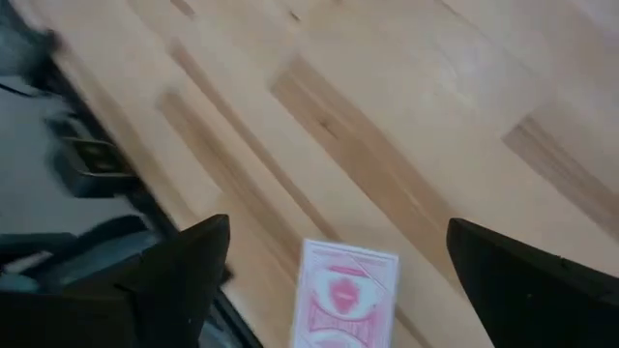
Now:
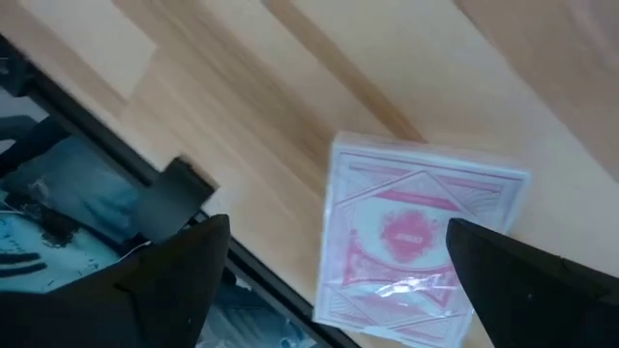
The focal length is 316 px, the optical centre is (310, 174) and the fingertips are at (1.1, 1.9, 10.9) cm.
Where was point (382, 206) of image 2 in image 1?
[328, 275]
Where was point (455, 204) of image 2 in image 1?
[365, 273]
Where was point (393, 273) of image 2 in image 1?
[337, 321]
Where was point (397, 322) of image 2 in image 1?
out of view
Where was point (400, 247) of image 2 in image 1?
[340, 303]
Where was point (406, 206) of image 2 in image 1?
[341, 275]
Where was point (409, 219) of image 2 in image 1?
[343, 283]
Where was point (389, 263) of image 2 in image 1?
[334, 314]
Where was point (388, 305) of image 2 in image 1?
out of view
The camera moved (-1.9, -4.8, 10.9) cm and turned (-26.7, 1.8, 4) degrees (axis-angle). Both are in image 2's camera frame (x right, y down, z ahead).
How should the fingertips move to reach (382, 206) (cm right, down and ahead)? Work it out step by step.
In image 1: (328, 275)
Lens distortion: small
Without the rotation = (328, 275) rotated by (26.7, -1.8, -4) degrees = (319, 123)
Shift in y = 123 − 206 = -83 px
Pixels from centre = 123 − 174 = -51 px
Depth = (focal length × move down − pixels from centre × move ahead) / shift = (316 × (-4.8) − (-51) × 10.9) / (-83) = (-1516.8 − (-555.9)) / (-83) = -960.9 / (-83) = 11.6 cm
Right of the camera = (x − centre x) × depth / focal length = (382 − 310) × 11.6 / 316 = 2.6 cm
Down from the camera = (y − centre y) × depth / focal length = (206 − 174) × 11.6 / 316 = 1.2 cm
From the fingertips = (right, down, depth) − fingertips = (2.6, 1.2, 11.6) − (1.1, 1.9, 10.9) = (1.5, -0.7, 0.7) cm
Between the fingers? maybe
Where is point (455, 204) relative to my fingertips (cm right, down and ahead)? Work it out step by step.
In image 1: (365, 273)
Lens distortion: small
Without the rotation = (365, 273) rotated by (26.7, -1.8, -4) degrees = (355, 119)
Shift in x = 355 − 455 = -100 px
Pixels from centre = 355 − 310 = 45 px
Depth = (focal length × move right − pixels from centre × move ahead) / shift = (316 × (-1.9) − 45 × 10.9) / (-100) = (-600.4 − 490.5) / (-100) = -1090.9 / (-100) = 10.9 cm
Right of the camera = (x − centre x) × depth / focal length = (455 − 310) × 10.9 / 316 = 5.0 cm
Down from the camera = (y − centre y) × depth / focal length = (204 − 174) × 10.9 / 316 = 1.0 cm
From the fingertips = (right, down, depth) − fingertips = (5.0, 1.0, 10.9) − (1.1, 1.9, 10.9) = (3.9, -0.9, 0.0) cm
Between the fingers? maybe
